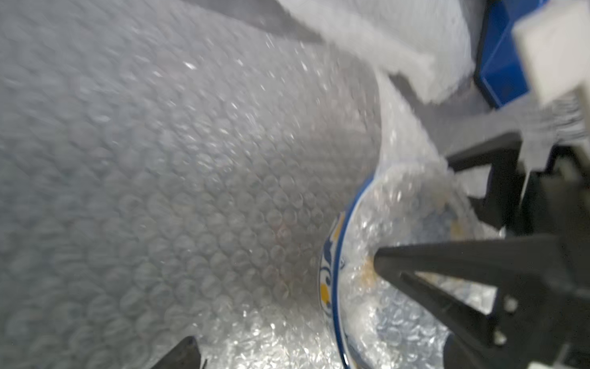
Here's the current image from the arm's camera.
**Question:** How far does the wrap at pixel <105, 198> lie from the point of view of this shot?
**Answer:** around 11.1 cm

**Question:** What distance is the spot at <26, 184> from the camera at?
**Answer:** around 10.1 cm

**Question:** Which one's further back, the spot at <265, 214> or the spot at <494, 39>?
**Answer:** the spot at <494, 39>

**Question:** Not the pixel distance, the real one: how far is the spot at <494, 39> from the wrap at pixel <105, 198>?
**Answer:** around 40.5 cm

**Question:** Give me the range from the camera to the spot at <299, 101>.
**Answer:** around 16.1 cm

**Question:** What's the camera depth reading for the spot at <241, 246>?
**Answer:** around 13.4 cm

